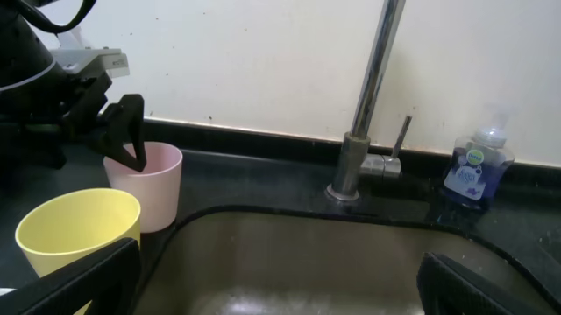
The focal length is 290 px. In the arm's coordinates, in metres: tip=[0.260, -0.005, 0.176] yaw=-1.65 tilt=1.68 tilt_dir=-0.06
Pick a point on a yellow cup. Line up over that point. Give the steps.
Yellow cup: at (74, 231)
Spot straight below the gripper: below the image
Error right in the image: about -0.178 m
Error up in the image: about 0.103 m
Image right, in the arm's axes = (cos(yaw), sin(yaw)) = (cos(-1.65), sin(-1.65)) = (-0.079, -0.997)
Image up, in the arm's axes = (-sin(yaw), cos(yaw)) = (0.997, -0.079)
Move = error right * image right + error up * image up = -0.178 * (-0.079, -0.997) + 0.103 * (0.997, -0.079) = (0.117, 0.169) m
New position = tip + move = (0.260, -0.005) + (0.117, 0.169) = (0.377, 0.164) m
Length of the move = sqrt(0.117^2 + 0.169^2) = 0.206 m
Lined up before the move (within 0.02 m)? 0.206 >= 0.02, so no
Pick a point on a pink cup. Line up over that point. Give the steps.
Pink cup: at (153, 185)
Spot straight below the gripper: below the image
Error right in the image: about -0.132 m
Error up in the image: about 0.159 m
Image right, in the arm's axes = (cos(yaw), sin(yaw)) = (cos(-1.65), sin(-1.65)) = (-0.079, -0.997)
Image up, in the arm's axes = (-sin(yaw), cos(yaw)) = (0.997, -0.079)
Move = error right * image right + error up * image up = -0.132 * (-0.079, -0.997) + 0.159 * (0.997, -0.079) = (0.169, 0.119) m
New position = tip + move = (0.260, -0.005) + (0.169, 0.119) = (0.429, 0.114) m
Length of the move = sqrt(0.169^2 + 0.119^2) = 0.207 m
Lined up before the move (within 0.02 m)? 0.207 >= 0.02, so no
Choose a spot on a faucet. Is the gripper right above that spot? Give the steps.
Faucet: at (368, 105)
Spot straight below the gripper: below the image
Error right in the image: about 0.102 m
Error up in the image: about 0.319 m
Image right, in the arm's axes = (cos(yaw), sin(yaw)) = (cos(-1.65), sin(-1.65)) = (-0.079, -0.997)
Image up, in the arm's axes = (-sin(yaw), cos(yaw)) = (0.997, -0.079)
Move = error right * image right + error up * image up = 0.102 * (-0.079, -0.997) + 0.319 * (0.997, -0.079) = (0.310, -0.127) m
New position = tip + move = (0.260, -0.005) + (0.310, -0.127) = (0.570, -0.132) m
Length of the move = sqrt(0.310^2 + (-0.127)^2) = 0.335 m
Lined up (within 0.02 m)? 0.335 >= 0.02, so no
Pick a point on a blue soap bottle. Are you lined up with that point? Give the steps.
Blue soap bottle: at (478, 166)
Spot straight below the gripper: below the image
Error right in the image: about 0.287 m
Error up in the image: about 0.323 m
Image right, in the arm's axes = (cos(yaw), sin(yaw)) = (cos(-1.65), sin(-1.65)) = (-0.079, -0.997)
Image up, in the arm's axes = (-sin(yaw), cos(yaw)) = (0.997, -0.079)
Move = error right * image right + error up * image up = 0.287 * (-0.079, -0.997) + 0.323 * (0.997, -0.079) = (0.299, -0.312) m
New position = tip + move = (0.260, -0.005) + (0.299, -0.312) = (0.559, -0.317) m
Length of the move = sqrt(0.299^2 + (-0.312)^2) = 0.432 m
Lined up (within 0.02 m)? 0.432 >= 0.02, so no
